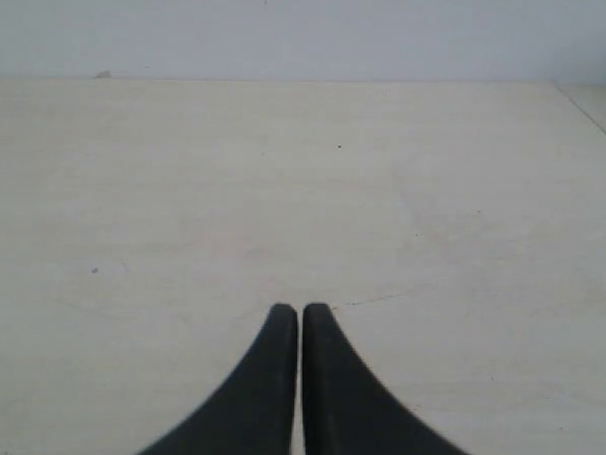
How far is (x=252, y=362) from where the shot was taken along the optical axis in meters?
0.089

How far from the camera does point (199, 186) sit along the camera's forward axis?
0.462 meters

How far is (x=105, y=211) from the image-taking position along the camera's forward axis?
429mm

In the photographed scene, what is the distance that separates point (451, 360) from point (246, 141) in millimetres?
315

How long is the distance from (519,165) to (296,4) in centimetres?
31.8

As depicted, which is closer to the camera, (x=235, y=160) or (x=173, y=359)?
(x=173, y=359)

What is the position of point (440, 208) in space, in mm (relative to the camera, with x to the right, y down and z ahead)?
(122, -17, 444)

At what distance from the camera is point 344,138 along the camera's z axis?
542 millimetres

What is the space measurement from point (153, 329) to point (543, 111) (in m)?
0.518

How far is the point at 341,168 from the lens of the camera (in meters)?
0.494

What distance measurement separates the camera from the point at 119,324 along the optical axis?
0.332m

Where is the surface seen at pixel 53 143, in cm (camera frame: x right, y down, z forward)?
(-25.4, -8.6, 51.5)

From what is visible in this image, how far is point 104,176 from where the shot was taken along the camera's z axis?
0.470 metres

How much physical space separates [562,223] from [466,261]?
108mm

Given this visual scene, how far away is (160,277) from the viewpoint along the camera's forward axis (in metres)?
0.367

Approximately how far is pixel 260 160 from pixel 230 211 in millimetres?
89

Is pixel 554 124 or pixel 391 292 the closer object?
pixel 391 292

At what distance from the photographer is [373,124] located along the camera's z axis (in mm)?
572

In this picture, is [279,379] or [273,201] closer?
[279,379]

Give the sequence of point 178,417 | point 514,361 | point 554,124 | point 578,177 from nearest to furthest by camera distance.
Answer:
point 178,417 < point 514,361 < point 578,177 < point 554,124

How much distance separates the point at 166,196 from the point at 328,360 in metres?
0.382

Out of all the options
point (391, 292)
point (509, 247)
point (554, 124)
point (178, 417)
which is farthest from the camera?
point (554, 124)

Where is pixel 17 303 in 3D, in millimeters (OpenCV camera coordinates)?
(-191, 50, 345)
